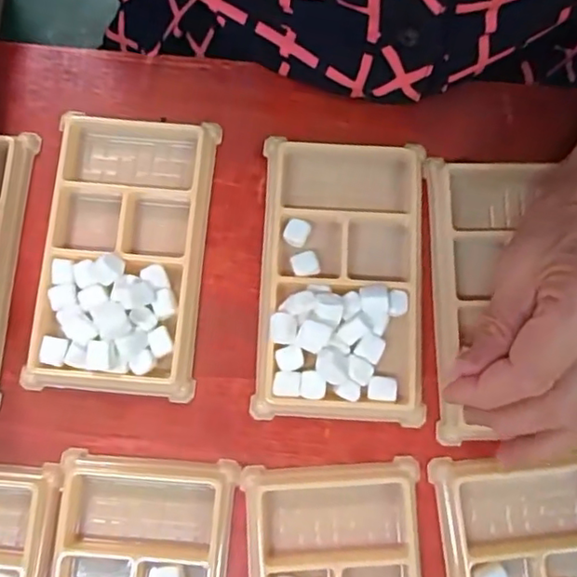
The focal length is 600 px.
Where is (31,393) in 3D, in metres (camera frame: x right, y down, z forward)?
(-0.122, 0.050, 0.282)

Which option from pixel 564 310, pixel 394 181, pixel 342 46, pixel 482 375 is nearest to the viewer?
pixel 564 310

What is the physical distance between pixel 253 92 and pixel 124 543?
226 millimetres

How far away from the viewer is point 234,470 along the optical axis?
0.895 ft

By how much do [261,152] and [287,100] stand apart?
1.18 inches

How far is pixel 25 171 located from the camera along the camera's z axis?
11.74 inches

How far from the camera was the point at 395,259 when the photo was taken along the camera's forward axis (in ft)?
0.979

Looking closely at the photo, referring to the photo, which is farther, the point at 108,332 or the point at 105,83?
the point at 105,83

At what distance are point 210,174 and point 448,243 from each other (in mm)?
123

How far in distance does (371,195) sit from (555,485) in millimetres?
163

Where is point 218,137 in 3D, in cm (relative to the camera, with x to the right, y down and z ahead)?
(-3.6, -7.7, 30.5)

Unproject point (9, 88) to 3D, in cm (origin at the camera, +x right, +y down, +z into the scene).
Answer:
(-14.5, -10.4, 31.0)

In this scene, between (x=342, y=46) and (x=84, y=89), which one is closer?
(x=342, y=46)

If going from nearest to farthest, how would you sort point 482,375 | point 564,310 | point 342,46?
point 564,310 → point 482,375 → point 342,46

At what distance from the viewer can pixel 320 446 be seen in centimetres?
28.0

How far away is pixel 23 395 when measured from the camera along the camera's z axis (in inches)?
11.07

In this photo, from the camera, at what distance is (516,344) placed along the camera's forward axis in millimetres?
233

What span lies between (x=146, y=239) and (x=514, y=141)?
0.198 metres

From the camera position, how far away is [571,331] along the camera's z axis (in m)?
0.219

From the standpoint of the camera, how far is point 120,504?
0.276m

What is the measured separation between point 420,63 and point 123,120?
5.95 inches

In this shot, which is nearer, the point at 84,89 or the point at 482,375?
the point at 482,375

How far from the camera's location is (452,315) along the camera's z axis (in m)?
0.281
